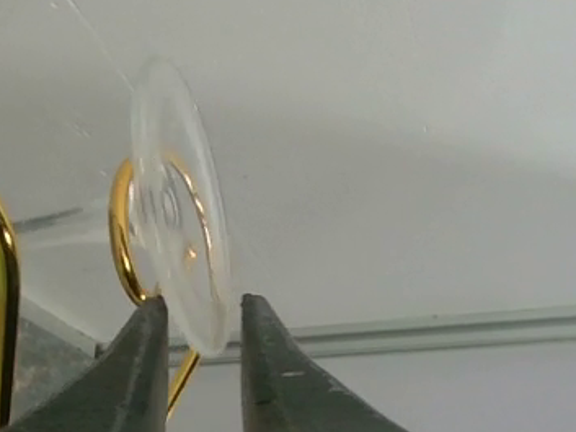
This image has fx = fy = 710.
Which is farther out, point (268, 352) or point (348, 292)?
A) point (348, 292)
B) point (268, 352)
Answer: A
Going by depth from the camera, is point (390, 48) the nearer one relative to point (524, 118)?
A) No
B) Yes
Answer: B
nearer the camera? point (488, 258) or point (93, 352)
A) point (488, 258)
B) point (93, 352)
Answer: A
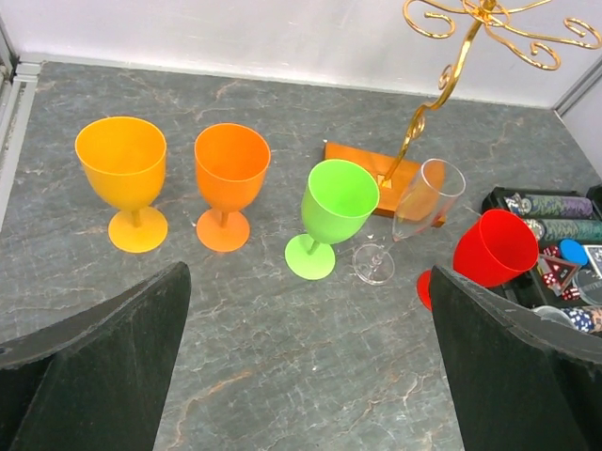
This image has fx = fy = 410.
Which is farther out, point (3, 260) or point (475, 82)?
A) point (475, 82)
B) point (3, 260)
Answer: A
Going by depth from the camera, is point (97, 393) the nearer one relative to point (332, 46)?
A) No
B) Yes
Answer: B
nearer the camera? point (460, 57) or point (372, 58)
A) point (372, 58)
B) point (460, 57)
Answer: B
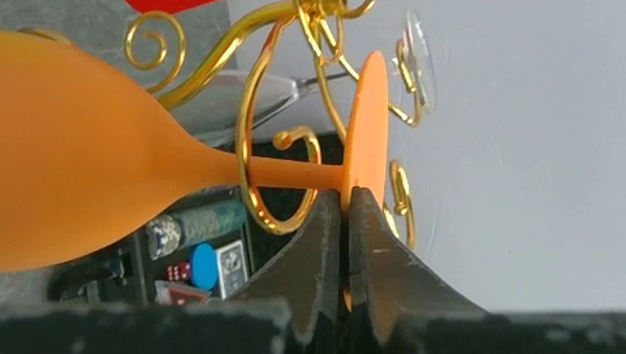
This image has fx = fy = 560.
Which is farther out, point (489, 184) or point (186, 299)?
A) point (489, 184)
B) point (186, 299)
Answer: A
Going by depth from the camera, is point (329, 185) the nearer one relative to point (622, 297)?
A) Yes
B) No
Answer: A
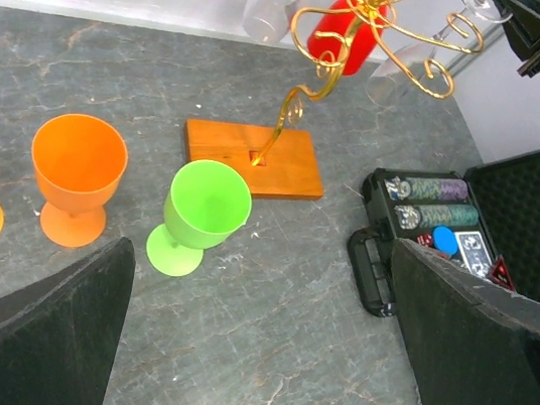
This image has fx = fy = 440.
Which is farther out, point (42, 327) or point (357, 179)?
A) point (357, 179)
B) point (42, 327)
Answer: A
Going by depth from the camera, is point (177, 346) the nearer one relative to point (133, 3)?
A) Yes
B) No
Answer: A
